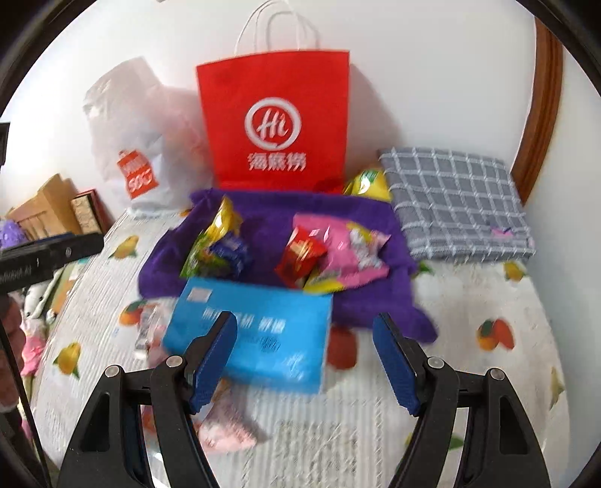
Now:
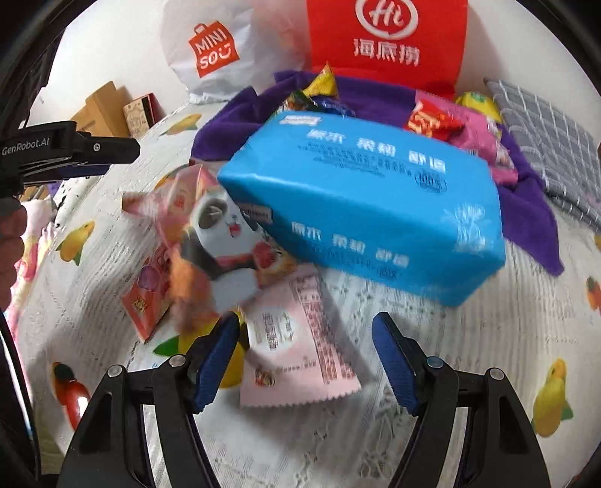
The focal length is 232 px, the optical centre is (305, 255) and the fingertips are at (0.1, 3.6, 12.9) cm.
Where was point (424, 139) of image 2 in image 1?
[280, 294]
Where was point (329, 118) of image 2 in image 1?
[218, 287]
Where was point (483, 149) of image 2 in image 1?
[345, 267]
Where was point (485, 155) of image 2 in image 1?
[348, 269]
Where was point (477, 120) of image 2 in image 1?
[340, 239]
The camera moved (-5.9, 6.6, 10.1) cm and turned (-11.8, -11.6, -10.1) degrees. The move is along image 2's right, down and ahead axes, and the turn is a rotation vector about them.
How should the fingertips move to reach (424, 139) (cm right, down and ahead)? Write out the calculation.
Match in image 1: (280, 294)
Lens distortion: too large to triangulate
Depth ~ 11.6 cm
Right of the camera ~ 7.3 cm
Down from the camera ~ -7.2 cm
Offset = (right, down, depth) - fingertips = (7.3, -7.2, 11.6) - (0.1, 3.6, 12.9) = (7.2, -10.8, -1.3) cm
Between the fingers? no
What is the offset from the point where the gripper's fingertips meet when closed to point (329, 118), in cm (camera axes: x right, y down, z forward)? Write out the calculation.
Match in image 1: (218, 287)
Lens distortion: too large to triangulate
Depth ~ 13.1 cm
Right of the camera ~ 1.5 cm
Down from the camera ~ -8.9 cm
Offset = (right, down, depth) - fingertips = (1.5, -8.9, 13.1) - (0.1, 3.6, 12.9) = (1.4, -12.5, 0.2) cm
Between the fingers? no
